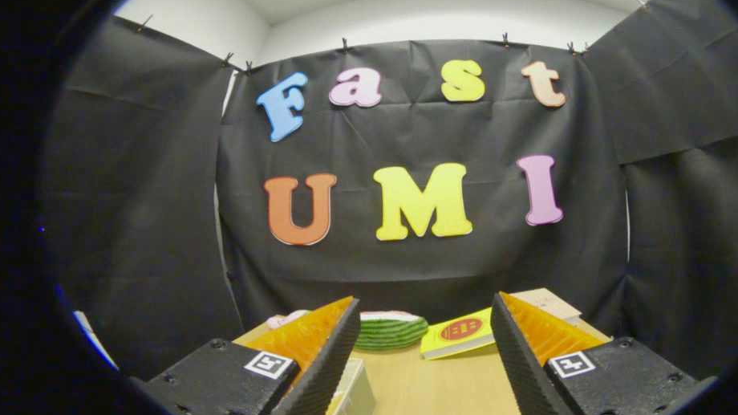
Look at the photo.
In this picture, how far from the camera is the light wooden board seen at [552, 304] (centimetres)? Approximately 57 cm.
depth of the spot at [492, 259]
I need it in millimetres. Around 849 mm.
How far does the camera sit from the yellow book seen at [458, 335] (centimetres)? I'd estimate 61 cm.
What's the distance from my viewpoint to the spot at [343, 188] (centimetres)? Estimated at 98 cm.
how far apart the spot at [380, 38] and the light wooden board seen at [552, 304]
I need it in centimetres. Around 154 cm, point to point.
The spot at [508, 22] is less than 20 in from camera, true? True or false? False.
